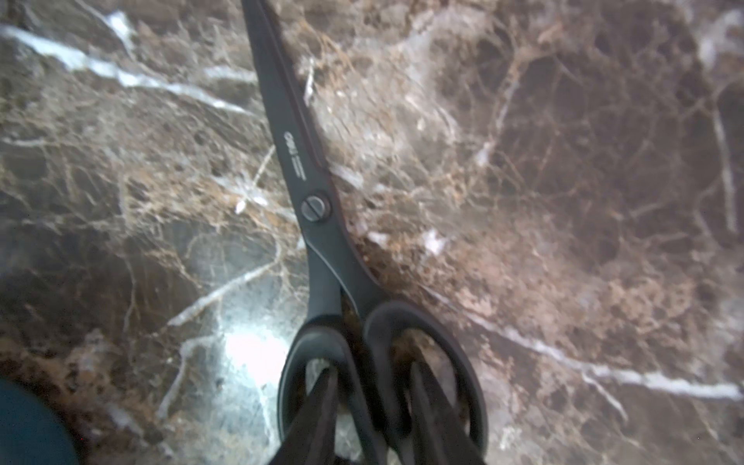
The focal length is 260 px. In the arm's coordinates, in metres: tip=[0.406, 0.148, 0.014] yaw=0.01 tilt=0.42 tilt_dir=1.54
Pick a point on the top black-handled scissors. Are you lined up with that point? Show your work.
Top black-handled scissors: pixel (376, 401)
Where the gripper would land: (370, 381)
Gap right in the image ≈ 0.002 m
Gap up in the image ≈ -0.005 m
Image right, in the arm's axes = (cos(yaw), sin(yaw)) = (cos(0.01), sin(0.01)) = (1.000, 0.010)
Image up, in the arm's axes = (-sin(yaw), cos(yaw)) = (-0.010, 1.000)
Move = gap right · image right + gap up · image up = 0.002 · (1.000, 0.010) + (-0.005) · (-0.010, 1.000) = (0.002, -0.005) m
Target = tip + move = (0.406, 0.148) + (0.002, -0.005) = (0.408, 0.143) m
Length of the move = √(0.002² + (-0.005)²) = 0.005 m
Lined up (within 0.02 m)? 0.005 < 0.02, so yes
